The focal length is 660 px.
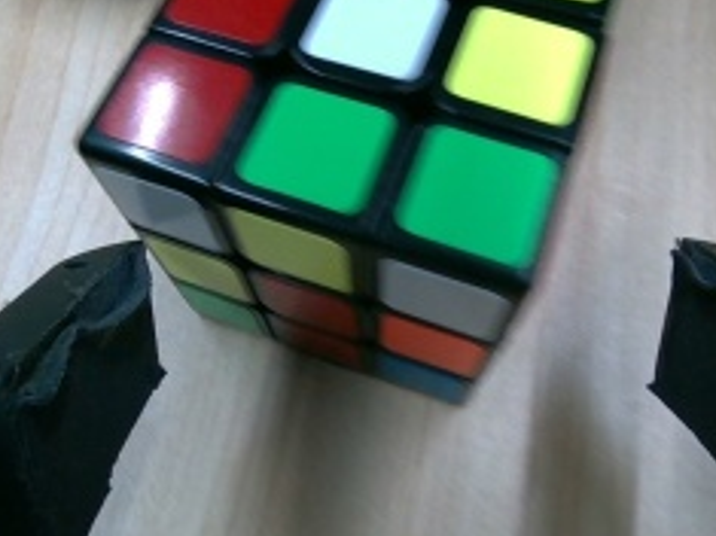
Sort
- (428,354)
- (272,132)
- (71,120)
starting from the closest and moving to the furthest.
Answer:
(272,132)
(428,354)
(71,120)

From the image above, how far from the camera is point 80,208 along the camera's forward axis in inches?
5.56

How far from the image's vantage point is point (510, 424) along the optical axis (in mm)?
118

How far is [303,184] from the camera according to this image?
0.07 meters

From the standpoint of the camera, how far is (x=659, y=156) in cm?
14.0

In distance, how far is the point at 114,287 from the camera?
8.0cm

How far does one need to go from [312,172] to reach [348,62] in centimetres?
1.3

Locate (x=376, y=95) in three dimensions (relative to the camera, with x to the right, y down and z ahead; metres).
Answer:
(0.002, -0.019, 0.074)

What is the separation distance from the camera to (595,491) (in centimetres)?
11.3

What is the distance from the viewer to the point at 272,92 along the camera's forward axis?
0.07 metres

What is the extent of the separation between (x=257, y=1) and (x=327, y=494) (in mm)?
80

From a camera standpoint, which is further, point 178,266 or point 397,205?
point 178,266

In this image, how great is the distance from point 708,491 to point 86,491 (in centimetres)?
10.0

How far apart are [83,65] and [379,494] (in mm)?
119

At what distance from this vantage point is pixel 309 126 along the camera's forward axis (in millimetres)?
73

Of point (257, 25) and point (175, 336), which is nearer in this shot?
point (257, 25)

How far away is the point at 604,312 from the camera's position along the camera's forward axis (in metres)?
0.13

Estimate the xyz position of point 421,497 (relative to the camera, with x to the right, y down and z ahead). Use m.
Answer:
(0.011, 0.040, 0.114)

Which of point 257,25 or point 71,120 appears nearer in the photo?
point 257,25

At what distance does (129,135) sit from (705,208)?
0.373ft

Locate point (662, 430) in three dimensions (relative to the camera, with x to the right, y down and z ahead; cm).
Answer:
(5.5, 2.9, 11.6)

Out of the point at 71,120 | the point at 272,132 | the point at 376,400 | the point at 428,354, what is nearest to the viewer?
the point at 272,132

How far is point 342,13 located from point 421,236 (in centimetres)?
2.8
